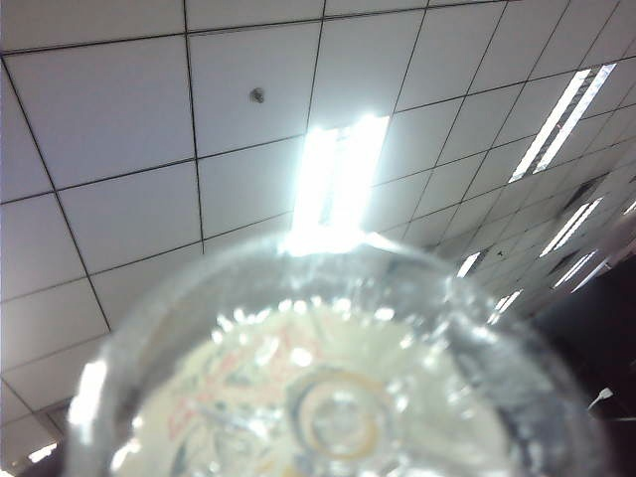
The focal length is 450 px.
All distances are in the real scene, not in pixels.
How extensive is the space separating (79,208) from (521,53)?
2.544 metres

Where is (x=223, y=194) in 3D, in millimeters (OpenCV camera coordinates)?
(-527, -231, 2298)

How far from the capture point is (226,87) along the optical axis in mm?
1882

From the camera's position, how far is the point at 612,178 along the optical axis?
508.1 cm

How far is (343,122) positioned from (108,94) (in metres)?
1.131

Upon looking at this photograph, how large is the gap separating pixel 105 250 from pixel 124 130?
0.671 meters

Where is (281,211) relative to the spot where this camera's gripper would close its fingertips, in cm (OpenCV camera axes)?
(-25.2, -20.4, 252.6)

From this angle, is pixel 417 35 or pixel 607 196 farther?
pixel 607 196

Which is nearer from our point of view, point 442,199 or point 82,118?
point 82,118

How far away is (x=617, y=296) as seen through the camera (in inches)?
50.57

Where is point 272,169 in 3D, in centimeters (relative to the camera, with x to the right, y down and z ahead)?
(-28.1, -36.7, 235.0)

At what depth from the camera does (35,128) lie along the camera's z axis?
1.611 m

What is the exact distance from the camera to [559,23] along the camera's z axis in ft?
8.854

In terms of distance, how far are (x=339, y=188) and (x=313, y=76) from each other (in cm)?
82.3

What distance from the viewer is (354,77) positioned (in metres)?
2.180

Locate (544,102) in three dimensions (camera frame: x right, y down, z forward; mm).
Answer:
(1559, -981, 3252)

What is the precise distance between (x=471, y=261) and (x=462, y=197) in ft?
4.365

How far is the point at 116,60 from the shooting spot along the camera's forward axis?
1.589 meters

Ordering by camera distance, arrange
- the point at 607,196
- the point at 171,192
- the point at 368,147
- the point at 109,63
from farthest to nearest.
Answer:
the point at 607,196
the point at 368,147
the point at 171,192
the point at 109,63

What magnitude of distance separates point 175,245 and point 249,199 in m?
0.461

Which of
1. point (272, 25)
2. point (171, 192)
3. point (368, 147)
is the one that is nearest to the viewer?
point (272, 25)

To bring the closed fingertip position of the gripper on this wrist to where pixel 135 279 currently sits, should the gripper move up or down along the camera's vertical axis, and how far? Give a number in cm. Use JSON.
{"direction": "down", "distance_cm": 17.6}

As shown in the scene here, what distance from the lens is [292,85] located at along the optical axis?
203.7 cm

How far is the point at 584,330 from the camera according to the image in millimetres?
1224

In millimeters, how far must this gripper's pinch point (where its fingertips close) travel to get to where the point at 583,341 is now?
1331

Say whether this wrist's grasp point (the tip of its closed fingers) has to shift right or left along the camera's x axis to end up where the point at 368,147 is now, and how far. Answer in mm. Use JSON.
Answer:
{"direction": "right", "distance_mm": 250}
